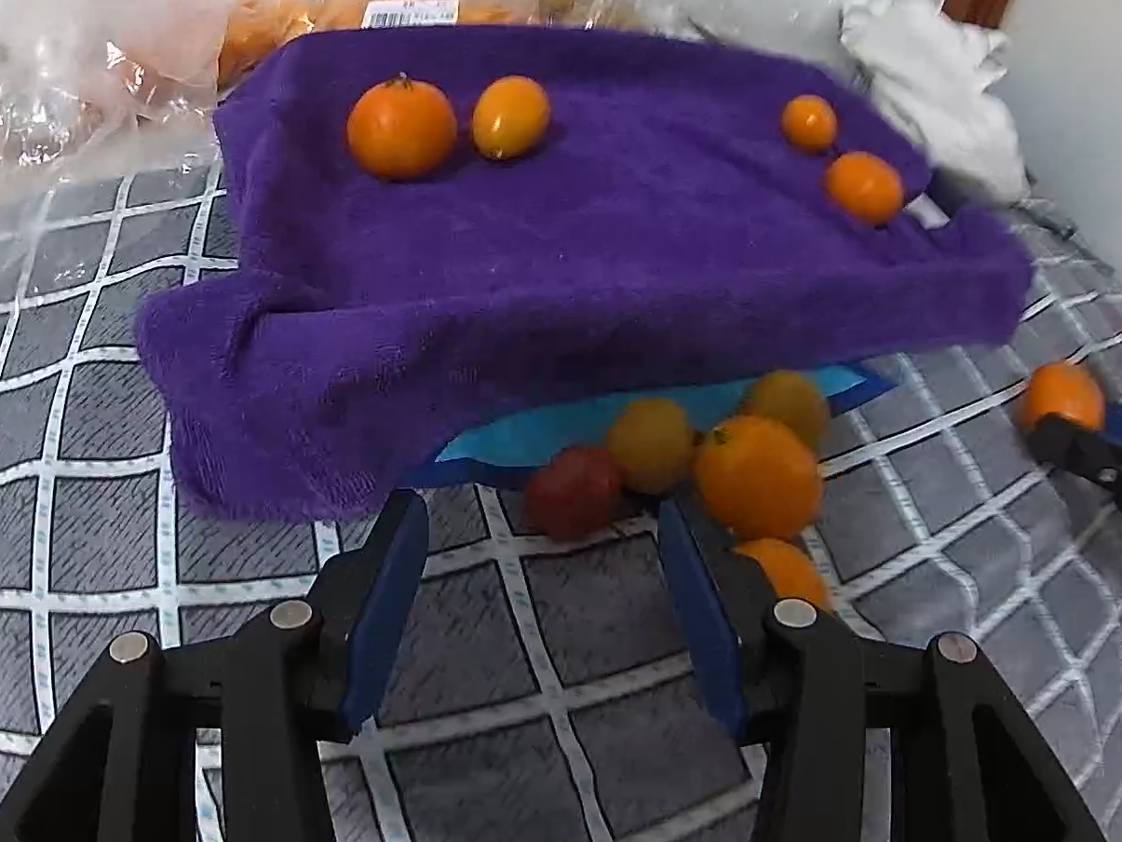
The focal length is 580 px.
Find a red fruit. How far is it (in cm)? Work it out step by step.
Position in the image: (574, 492)
Edges: (526, 514), (619, 473)
Size in the image = √((619 - 526)² + (514 - 473)²) = 102 px
Physical size ≈ 2.4 cm
Distance = focal length · physical size / size in the image = 580 · 2.4 / 102 = 13.6 cm
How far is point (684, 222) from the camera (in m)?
0.22
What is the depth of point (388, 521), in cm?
9.9
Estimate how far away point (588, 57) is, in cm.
28.1
